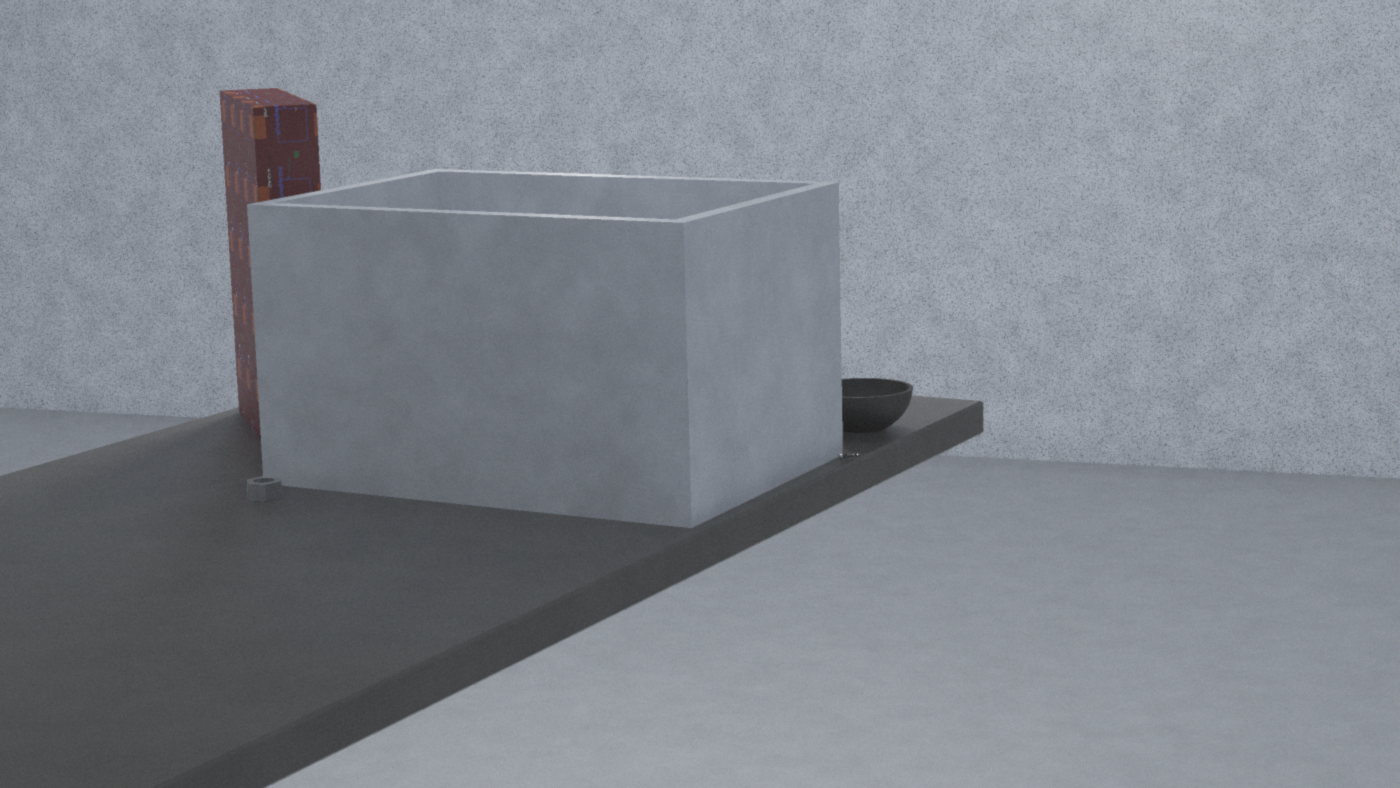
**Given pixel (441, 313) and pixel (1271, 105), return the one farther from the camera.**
That's pixel (1271, 105).

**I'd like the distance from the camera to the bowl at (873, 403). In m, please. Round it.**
Maybe 2.1 m.

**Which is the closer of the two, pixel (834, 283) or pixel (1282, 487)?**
pixel (834, 283)

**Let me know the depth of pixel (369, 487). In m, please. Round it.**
Around 2.0 m.

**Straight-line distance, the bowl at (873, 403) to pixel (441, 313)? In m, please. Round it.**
That's roughly 0.4 m.

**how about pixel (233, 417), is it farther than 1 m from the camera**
yes

